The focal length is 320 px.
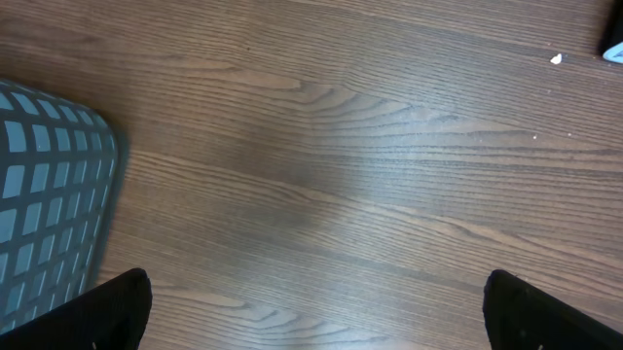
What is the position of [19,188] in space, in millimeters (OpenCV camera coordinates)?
(-225, 9, 240)

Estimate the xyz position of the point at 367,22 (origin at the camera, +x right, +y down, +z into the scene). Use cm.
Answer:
(6.2, -17.8, 36.4)

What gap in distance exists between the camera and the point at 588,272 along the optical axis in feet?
1.223

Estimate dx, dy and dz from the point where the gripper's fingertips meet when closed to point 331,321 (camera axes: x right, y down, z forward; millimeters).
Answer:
(23, 151, 305)

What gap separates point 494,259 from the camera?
37.9 centimetres

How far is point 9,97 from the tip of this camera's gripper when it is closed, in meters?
0.291

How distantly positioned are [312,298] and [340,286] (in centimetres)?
3.9

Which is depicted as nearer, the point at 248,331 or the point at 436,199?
the point at 436,199

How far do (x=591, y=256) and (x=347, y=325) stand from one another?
30.3cm

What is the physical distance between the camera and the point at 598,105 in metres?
0.355

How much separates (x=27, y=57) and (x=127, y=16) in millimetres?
141

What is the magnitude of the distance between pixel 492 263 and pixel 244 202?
310 mm

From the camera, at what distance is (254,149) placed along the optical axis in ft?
1.267

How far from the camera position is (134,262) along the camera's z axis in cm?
41.3

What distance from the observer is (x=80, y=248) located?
35.6 centimetres

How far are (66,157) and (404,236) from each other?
0.360m

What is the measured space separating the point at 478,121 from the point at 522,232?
14.4 centimetres

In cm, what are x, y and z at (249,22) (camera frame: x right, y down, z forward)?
(-7.6, -18.2, 37.3)

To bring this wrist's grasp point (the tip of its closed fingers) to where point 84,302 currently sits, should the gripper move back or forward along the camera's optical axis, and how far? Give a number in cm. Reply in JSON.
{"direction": "back", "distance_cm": 2.4}

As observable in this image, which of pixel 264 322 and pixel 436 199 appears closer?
pixel 436 199

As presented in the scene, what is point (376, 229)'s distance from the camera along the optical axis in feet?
1.263

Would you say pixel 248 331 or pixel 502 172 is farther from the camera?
pixel 248 331

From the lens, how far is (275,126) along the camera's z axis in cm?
38.2

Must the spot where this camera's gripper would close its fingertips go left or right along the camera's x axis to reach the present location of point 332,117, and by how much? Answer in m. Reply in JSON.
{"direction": "right", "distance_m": 0.023}

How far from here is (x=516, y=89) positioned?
359 millimetres
